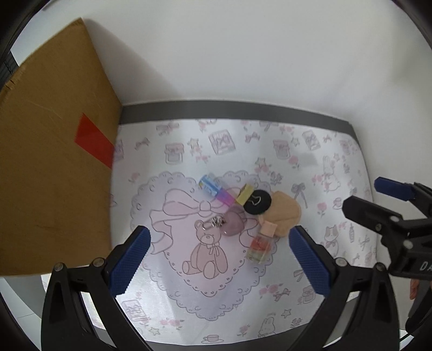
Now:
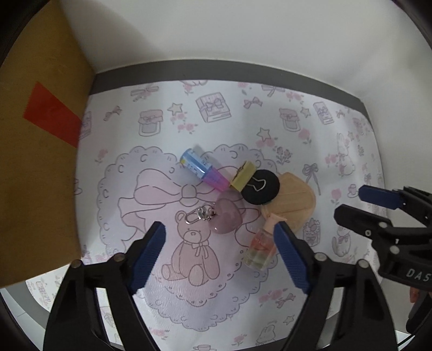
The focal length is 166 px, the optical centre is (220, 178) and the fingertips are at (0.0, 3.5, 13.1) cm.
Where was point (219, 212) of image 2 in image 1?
[227, 220]
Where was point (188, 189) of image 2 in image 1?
[204, 204]
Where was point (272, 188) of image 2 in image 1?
[265, 202]
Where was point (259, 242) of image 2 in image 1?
[257, 243]
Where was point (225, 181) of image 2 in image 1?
[232, 198]
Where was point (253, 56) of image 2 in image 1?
[252, 96]
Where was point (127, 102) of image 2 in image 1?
[154, 135]
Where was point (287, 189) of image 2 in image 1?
[277, 203]
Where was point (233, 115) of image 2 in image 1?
[237, 148]
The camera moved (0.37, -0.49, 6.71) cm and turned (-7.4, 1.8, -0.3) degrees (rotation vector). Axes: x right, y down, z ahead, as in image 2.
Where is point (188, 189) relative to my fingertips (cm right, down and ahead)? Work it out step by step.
In image 1: (204, 204)
Lens distortion: small
With the camera's turn undone = (204, 204) rotated by (7.4, -1.8, 0.3) degrees = (199, 182)
Shift in x = 199 - 188 = 11 px
Pixels from centre = 199 - 220 = -21 px
Depth = (focal length * move right - pixels from centre * move ahead) / shift = (166 * 0.37 - (-21) * 6.71) / 11 = (61.42 - (-140.91)) / 11 = 202.33 / 11 = 18.4 cm
Right of the camera = (x - centre x) * depth / focal length = (188 - 220) * 18.4 / 166 = -3.5 cm
Down from the camera = (y - centre y) * depth / focal length = (189 - 178) * 18.4 / 166 = 1.2 cm
Offset = (right, down, depth) - fingertips = (-3.5, 1.2, 18.4) - (0.0, 3.5, 13.1) = (-3.5, -2.3, 5.3) cm
Between the fingers? no
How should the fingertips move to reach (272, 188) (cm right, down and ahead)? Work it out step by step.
In image 1: (265, 202)
Lens distortion: small
With the camera's turn undone = (265, 202) rotated by (7.4, -1.8, 0.3) degrees = (259, 181)
Shift in x = 259 - 272 = -13 px
Pixels from centre = 259 - 220 = 39 px
Depth = (focal length * move right - pixels from centre * move ahead) / shift = (166 * 0.37 - 39 * 6.71) / (-13) = (61.42 - 261.69) / (-13) = -200.27 / (-13) = 15.4 cm
Right of the camera: about 5.1 cm
Down from the camera: about 0.9 cm
Offset = (right, down, depth) - fingertips = (5.1, 0.9, 15.4) - (0.0, 3.5, 13.1) = (5.1, -2.6, 2.3) cm
Between the fingers? no
